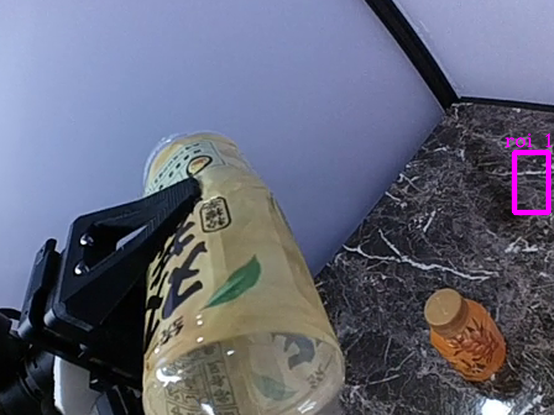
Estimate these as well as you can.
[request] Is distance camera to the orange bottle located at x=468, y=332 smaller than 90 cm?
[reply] yes
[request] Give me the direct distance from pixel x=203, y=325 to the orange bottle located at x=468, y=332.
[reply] 32.5 cm
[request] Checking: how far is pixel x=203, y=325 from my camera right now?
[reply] 10.9 cm
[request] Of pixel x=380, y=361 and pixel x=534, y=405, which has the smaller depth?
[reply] pixel x=534, y=405
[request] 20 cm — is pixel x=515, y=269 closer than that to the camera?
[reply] no
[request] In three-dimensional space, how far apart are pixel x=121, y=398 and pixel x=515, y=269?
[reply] 46.0 cm
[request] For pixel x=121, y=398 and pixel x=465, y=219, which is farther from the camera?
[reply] pixel x=465, y=219
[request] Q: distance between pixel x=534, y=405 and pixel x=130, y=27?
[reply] 67.7 cm
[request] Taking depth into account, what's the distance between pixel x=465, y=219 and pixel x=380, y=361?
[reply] 22.8 cm
